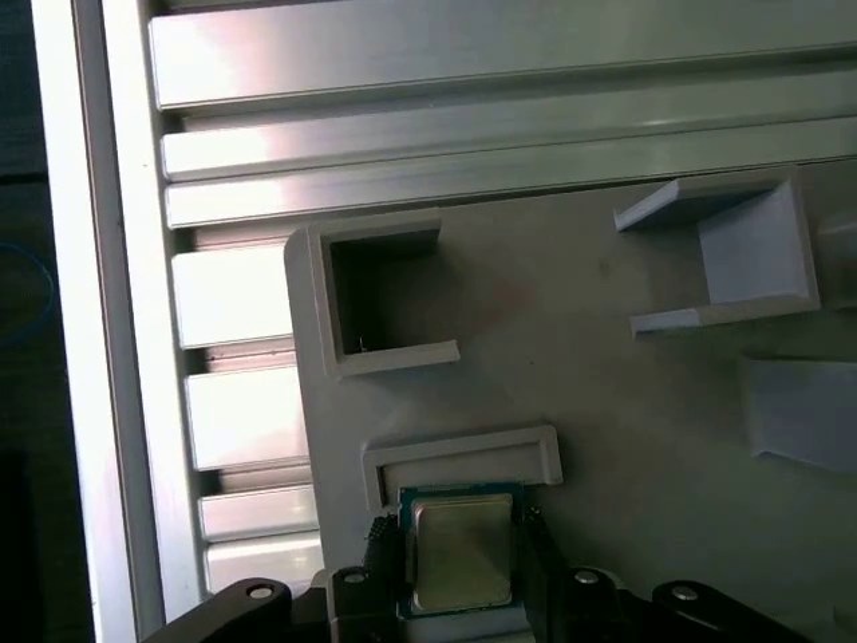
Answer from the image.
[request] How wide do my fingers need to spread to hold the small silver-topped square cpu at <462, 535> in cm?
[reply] 2.7
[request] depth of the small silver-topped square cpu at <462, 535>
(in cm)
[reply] 14.3
